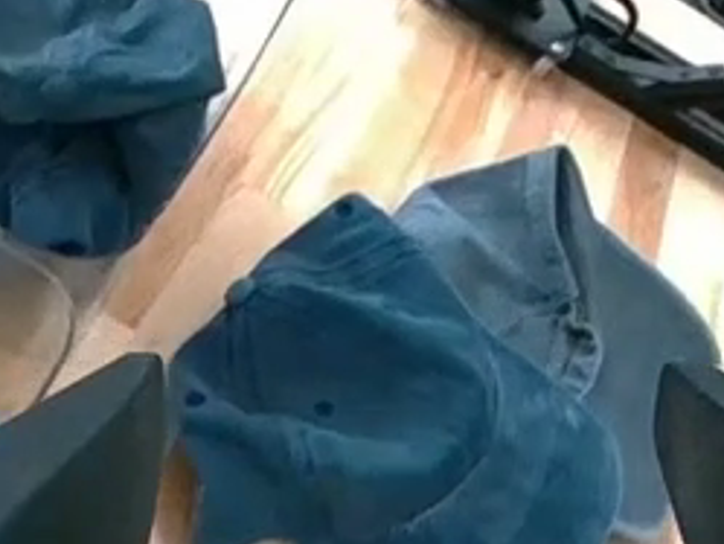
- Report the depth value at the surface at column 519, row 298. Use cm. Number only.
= 57.4
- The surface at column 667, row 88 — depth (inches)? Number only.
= 28.6
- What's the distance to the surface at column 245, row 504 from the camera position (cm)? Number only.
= 42.0
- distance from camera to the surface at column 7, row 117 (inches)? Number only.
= 14.5
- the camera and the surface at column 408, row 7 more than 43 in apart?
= no
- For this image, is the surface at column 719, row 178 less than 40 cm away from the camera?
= no
